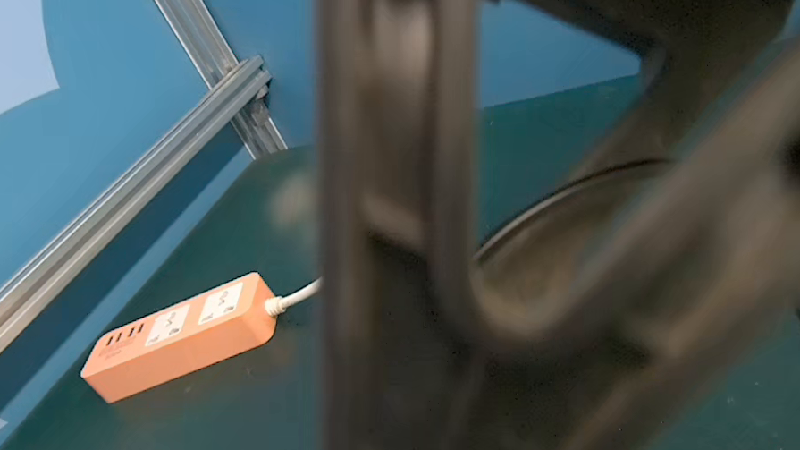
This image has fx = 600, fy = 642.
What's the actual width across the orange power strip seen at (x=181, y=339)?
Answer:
50 mm
